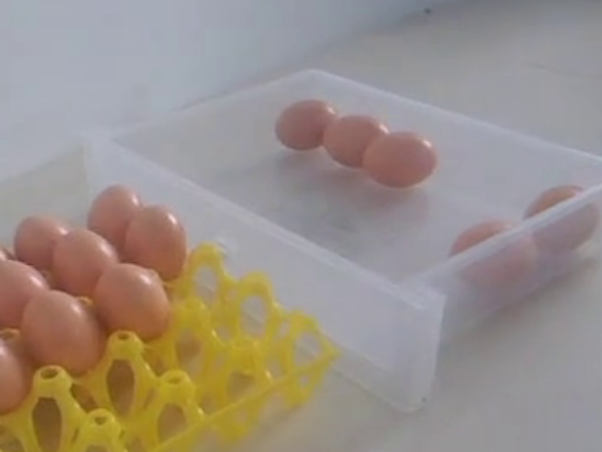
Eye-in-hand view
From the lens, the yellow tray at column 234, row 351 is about 0.396 meters away.
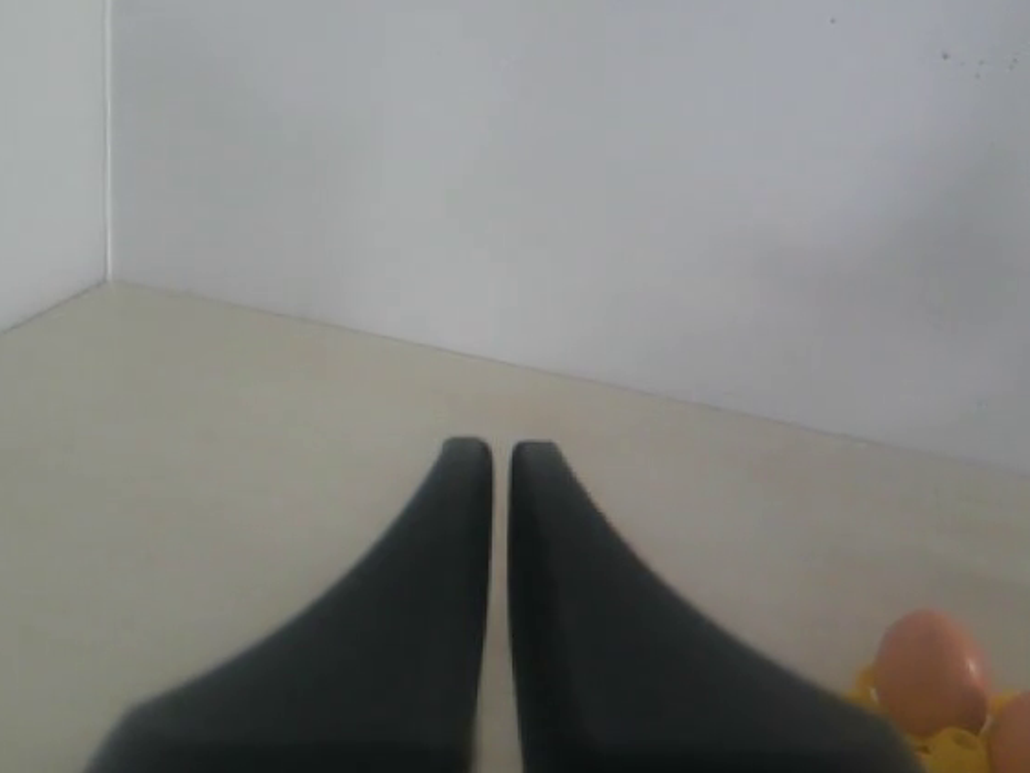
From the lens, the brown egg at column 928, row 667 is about 0.367 meters away.
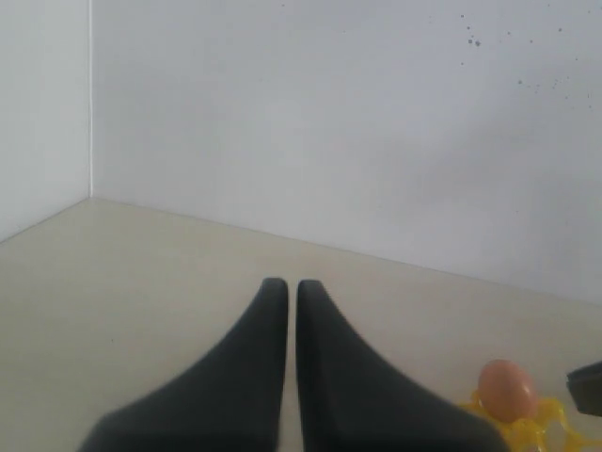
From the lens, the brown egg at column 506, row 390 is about 0.371 meters away.
